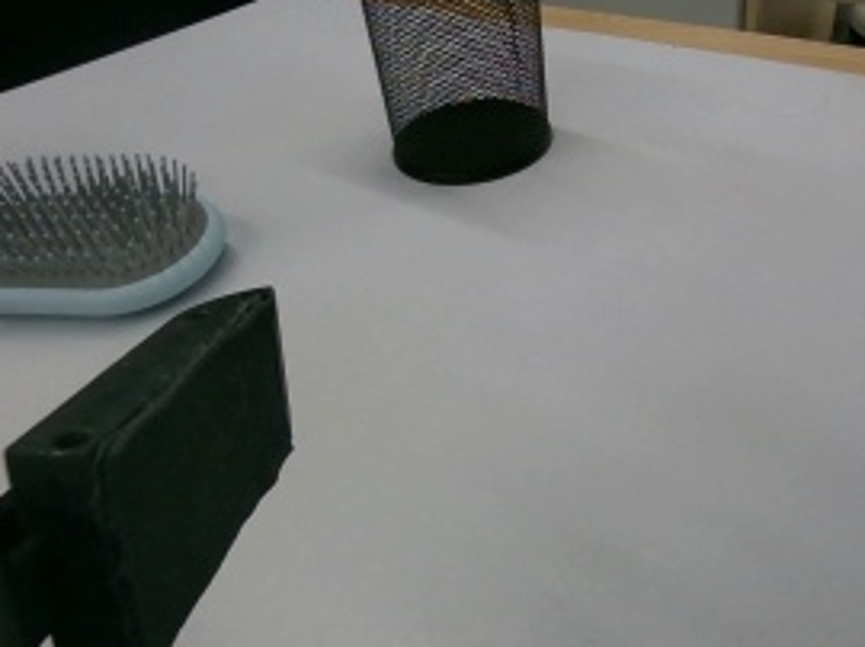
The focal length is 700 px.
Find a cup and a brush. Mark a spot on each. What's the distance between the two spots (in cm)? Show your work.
Cup: pixel (462, 49), depth ≈ 29.2 cm
Brush: pixel (72, 248), depth ≈ 27.4 cm
Difference in the image plane ≈ 17.5 cm
Depth difference = 29.2 - 27.4 = 1.8 cm
Total distance = √(difference in the image plane² + depth difference²) = √(17.5² + 1.8²) = 17.6 cm
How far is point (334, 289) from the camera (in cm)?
27.4
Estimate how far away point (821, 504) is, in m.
0.18
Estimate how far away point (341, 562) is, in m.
0.18
